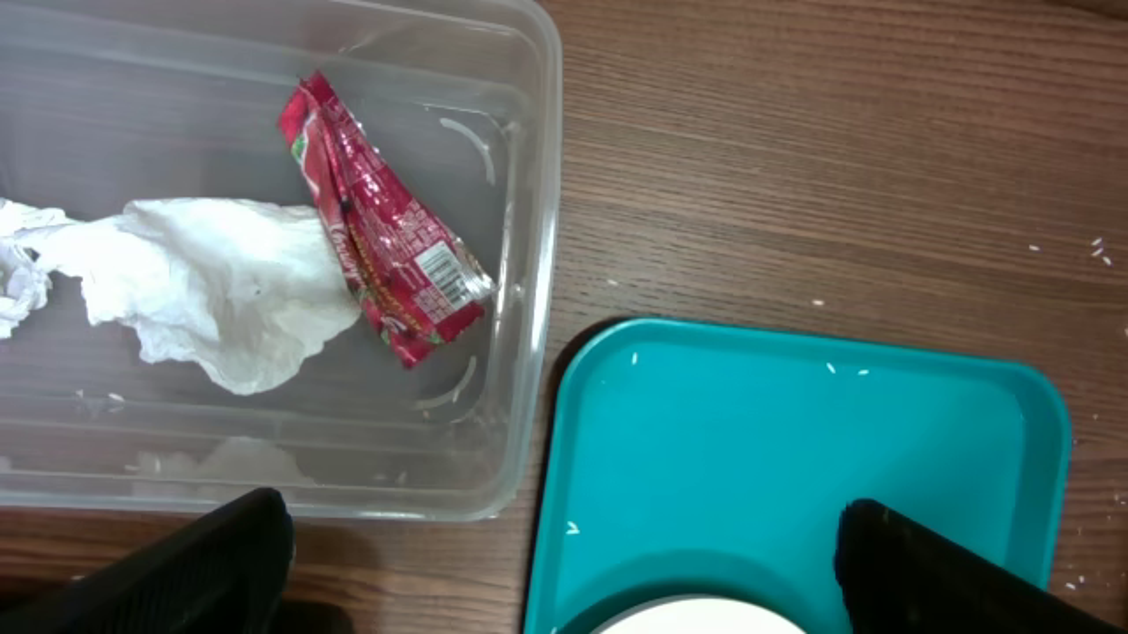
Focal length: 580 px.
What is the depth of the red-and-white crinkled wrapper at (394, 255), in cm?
27.4
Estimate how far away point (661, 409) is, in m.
0.314
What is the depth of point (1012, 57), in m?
0.333
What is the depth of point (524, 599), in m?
0.312
